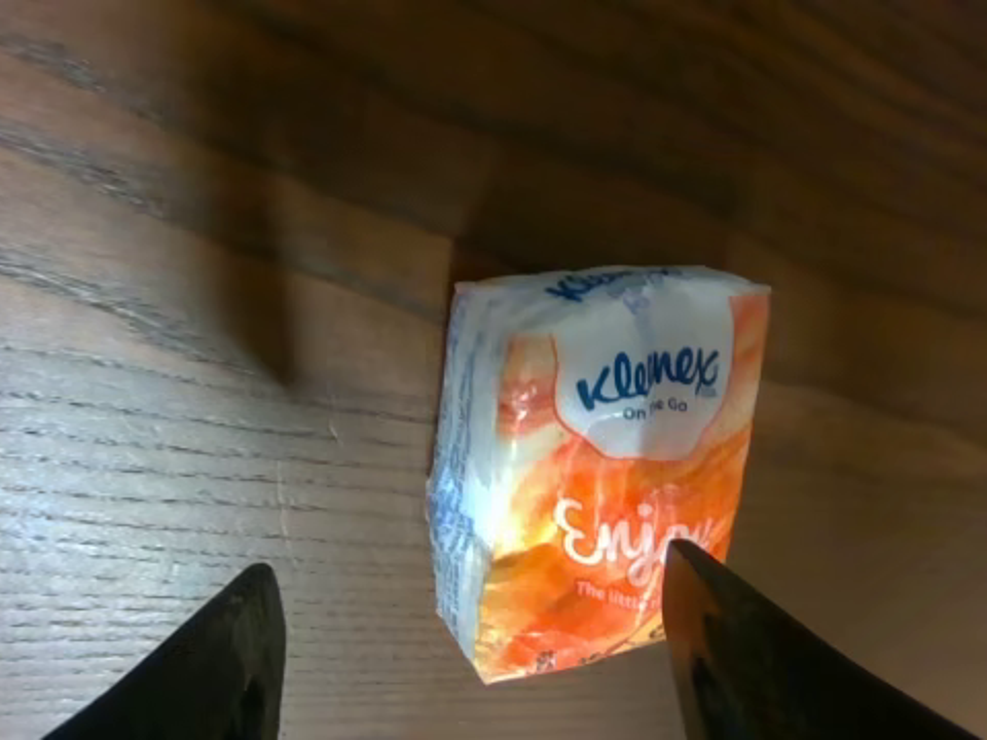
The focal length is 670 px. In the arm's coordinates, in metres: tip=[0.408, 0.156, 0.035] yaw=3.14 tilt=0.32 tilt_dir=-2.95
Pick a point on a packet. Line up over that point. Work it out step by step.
Packet: pixel (603, 358)
Spot straight below the gripper: (386, 467)
Gap right in the image ≈ 0.028 m
Gap up in the image ≈ 0.031 m
Image right, in the arm's axes = (cos(yaw), sin(yaw)) = (cos(3.14), sin(3.14)) = (-1.000, 0.002)
Image up, in the arm's axes = (-sin(yaw), cos(yaw)) = (-0.002, -1.000)
Move = gap right × image right + gap up × image up = 0.028 × (-1.000, 0.002) + 0.031 × (-0.002, -1.000) = (-0.028, -0.031) m
Goal = tip + move = (0.408, 0.156) + (-0.028, -0.031) = (0.380, 0.125) m
Length of the move = √((-0.028)² + (-0.031)²) = 0.042 m
Lined up before moving (within 0.02 m)? 0.042 ≥ 0.02, so no
